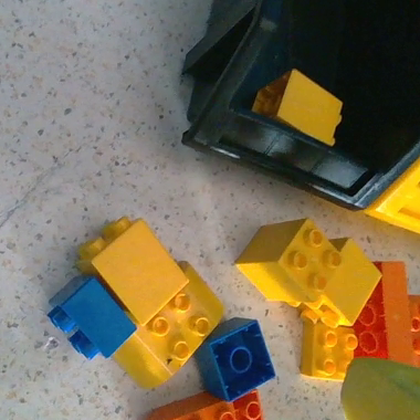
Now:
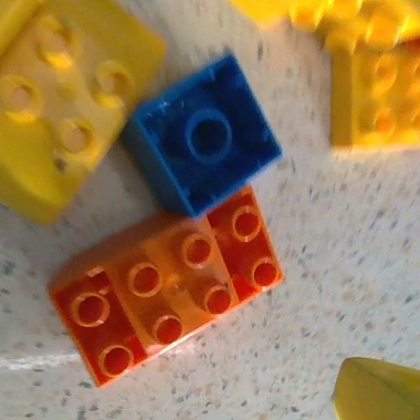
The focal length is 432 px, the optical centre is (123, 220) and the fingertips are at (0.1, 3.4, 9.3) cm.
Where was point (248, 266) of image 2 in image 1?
out of view
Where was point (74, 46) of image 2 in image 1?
[188, 306]
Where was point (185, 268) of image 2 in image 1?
out of view
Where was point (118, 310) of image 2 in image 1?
out of view
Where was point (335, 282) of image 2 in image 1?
out of view
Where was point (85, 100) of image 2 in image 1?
[187, 331]
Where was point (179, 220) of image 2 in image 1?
[220, 401]
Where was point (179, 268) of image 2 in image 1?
out of view
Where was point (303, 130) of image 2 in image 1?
[285, 360]
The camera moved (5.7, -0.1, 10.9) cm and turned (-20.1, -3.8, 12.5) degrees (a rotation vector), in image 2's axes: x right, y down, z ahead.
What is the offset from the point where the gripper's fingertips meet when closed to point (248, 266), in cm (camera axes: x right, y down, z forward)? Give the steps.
In image 1: out of view, so can't triangulate
Depth by eye ~ 12.2 cm
Right of the camera = (x - centre x) * depth / focal length = (248 - 123) * 12.2 / 432 = 3.5 cm
Down from the camera = (y - centre y) * depth / focal length = (266 - 220) * 12.2 / 432 = 1.3 cm
Offset = (right, down, depth) - fingertips = (3.5, 1.3, 12.2) - (0.1, 3.4, 9.3) = (3.4, -2.1, 2.9) cm
Is that point where the fingertips would close? no
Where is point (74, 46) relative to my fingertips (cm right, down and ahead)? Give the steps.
In image 1: (188, 306)
Lens distortion: small
Corrected for the turn = (188, 306) rotated by (20.1, 3.8, -12.5) degrees = (218, 134)
Parallax in x = 218 - 74 = 144 px
Pixels from centre = 218 - 123 = 95 px
Depth = (focal length * move right - pixels from centre * move ahead) / parallax = (432 * 5.7 - 95 * 10.9) / 144 = (2462.4 - 1035.5) / 144 = 1426.9 / 144 = 9.9 cm
Right of the camera = (x - centre x) * depth / focal length = (74 - 123) * 9.9 / 432 = -1.1 cm
Down from the camera = (y - centre y) * depth / focal length = (46 - 220) * 9.9 / 432 = -4.0 cm
Offset = (right, down, depth) - fingertips = (-1.1, -4.0, 9.9) - (0.1, 3.4, 9.3) = (-1.2, -7.4, 0.6) cm
Is that point where the fingertips would close? no
